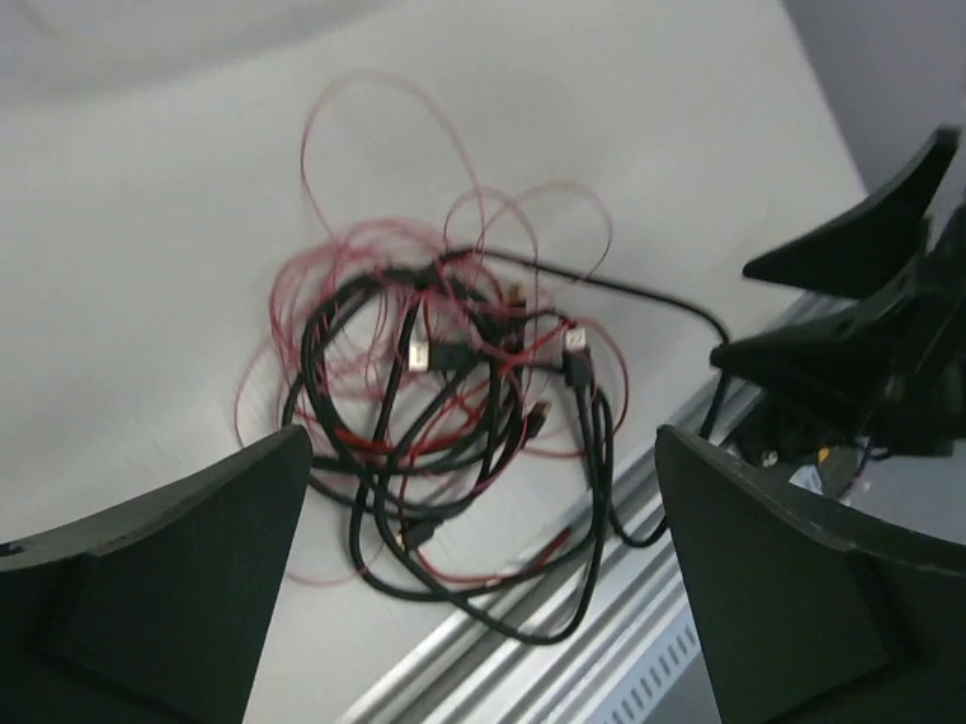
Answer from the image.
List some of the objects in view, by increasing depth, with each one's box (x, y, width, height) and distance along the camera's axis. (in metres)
- thin red wire: [232, 71, 397, 388], 0.367 m
- black cable: [282, 250, 446, 394], 0.401 m
- thin red wire: [415, 526, 157, 59], 0.425 m

